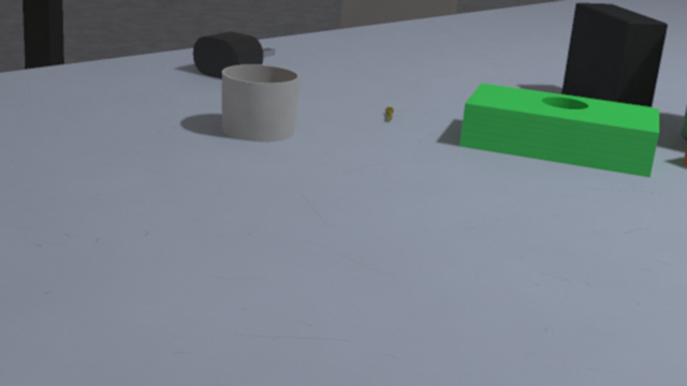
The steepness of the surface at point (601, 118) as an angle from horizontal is 1°.
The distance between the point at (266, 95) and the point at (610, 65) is 22.5 cm.
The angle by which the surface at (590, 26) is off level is 90°.
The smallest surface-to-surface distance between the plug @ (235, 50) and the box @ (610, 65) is 19.5 cm.
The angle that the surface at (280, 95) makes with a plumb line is 1°.
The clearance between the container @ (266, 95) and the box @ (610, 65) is 20.0 cm.
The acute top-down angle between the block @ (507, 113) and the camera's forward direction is 74°.
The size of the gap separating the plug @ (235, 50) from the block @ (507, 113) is 15.3 cm.
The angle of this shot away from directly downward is 70°.
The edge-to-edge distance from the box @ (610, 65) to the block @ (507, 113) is 4.3 cm.
